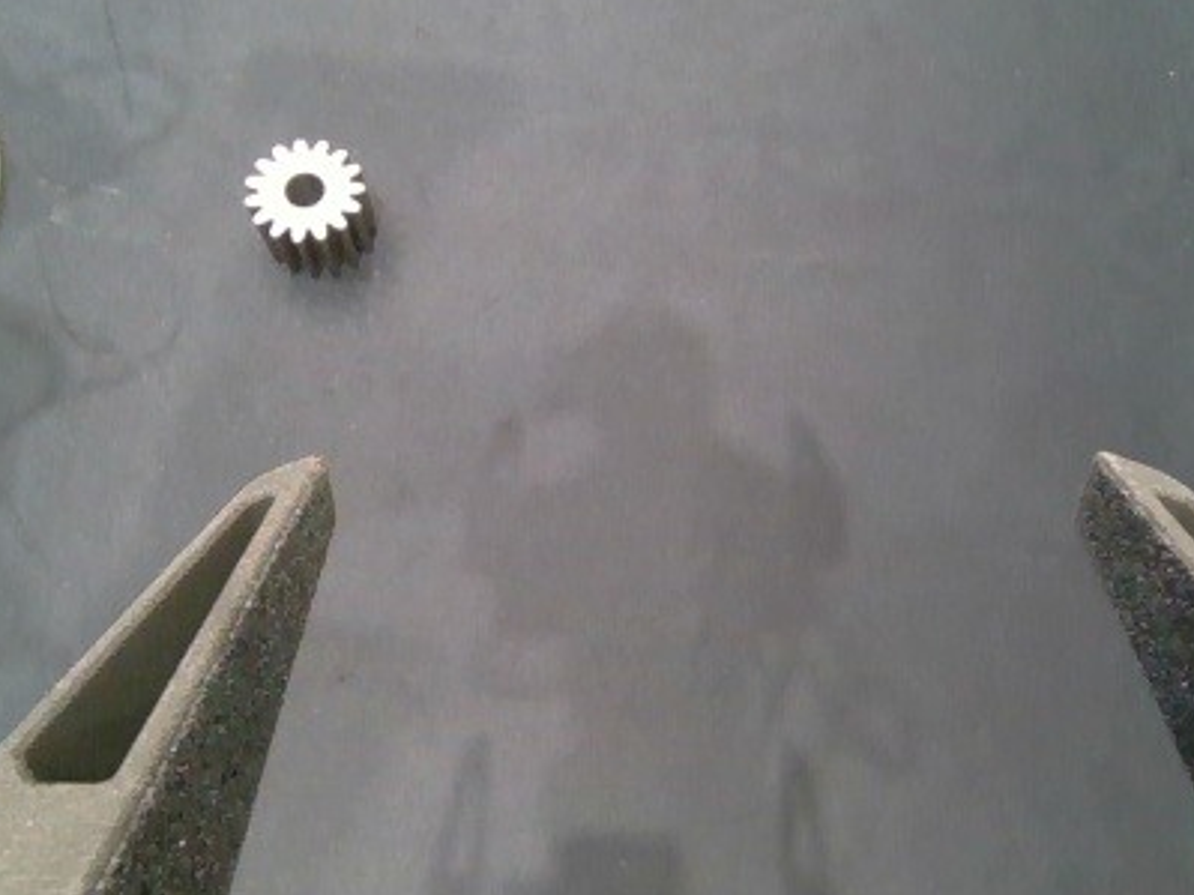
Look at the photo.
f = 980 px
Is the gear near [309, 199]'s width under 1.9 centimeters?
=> Nope
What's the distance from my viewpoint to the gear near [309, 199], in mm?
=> Looks like 355 millimeters.
